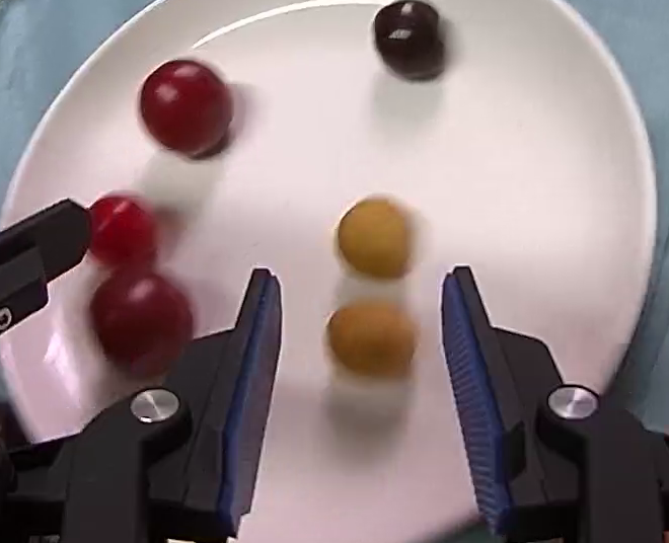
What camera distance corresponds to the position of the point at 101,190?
0.268m

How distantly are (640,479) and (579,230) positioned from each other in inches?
5.44

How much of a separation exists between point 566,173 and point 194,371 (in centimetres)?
15.5

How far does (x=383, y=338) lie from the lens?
0.188 m

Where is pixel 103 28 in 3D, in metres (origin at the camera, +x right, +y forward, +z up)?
(-0.134, 0.318, 0.132)

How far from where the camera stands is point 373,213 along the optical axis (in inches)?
8.06

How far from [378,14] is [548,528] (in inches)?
8.29

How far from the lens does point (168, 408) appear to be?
3.23 inches

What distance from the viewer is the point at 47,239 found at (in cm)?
13.6

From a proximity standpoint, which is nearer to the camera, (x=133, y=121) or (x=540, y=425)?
(x=540, y=425)

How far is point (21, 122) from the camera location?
31.1cm

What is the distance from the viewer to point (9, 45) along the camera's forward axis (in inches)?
13.28

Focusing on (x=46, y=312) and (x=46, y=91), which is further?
(x=46, y=91)

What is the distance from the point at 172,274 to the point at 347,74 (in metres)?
0.111

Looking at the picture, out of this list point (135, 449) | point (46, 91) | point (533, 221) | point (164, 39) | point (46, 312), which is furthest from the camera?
point (46, 91)

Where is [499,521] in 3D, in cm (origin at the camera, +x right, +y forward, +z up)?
(2.0, 7.5, -3.3)

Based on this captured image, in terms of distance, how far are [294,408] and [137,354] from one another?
5.6 cm

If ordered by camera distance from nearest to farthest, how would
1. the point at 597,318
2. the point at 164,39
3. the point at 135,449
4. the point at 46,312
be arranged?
the point at 135,449 → the point at 597,318 → the point at 46,312 → the point at 164,39

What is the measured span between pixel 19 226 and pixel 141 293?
7.9 centimetres

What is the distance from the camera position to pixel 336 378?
0.696 ft

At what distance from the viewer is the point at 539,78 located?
8.39 inches

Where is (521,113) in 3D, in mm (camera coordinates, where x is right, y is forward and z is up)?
(70, 219, 57)
